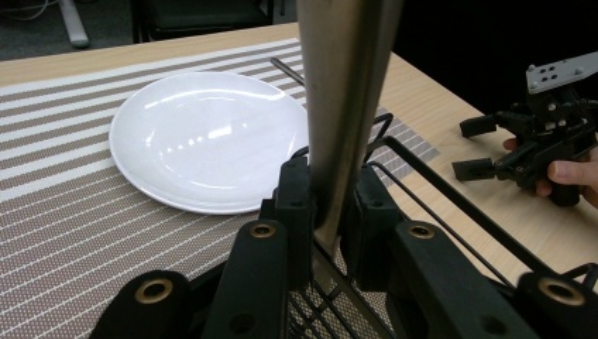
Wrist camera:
The segment joining the white plate located at 205,141 and the spot at pixel 88,109 has a length of 12.7 cm.
Relative to the camera, the spot at pixel 185,156 sits at a depth of 29.2 cm.
The distance separating the spot at pixel 85,96 and the spot at pixel 299,106 is roughly 23.1 cm.
The photo places the white plate located at 205,141 at a depth of 30.9 cm.
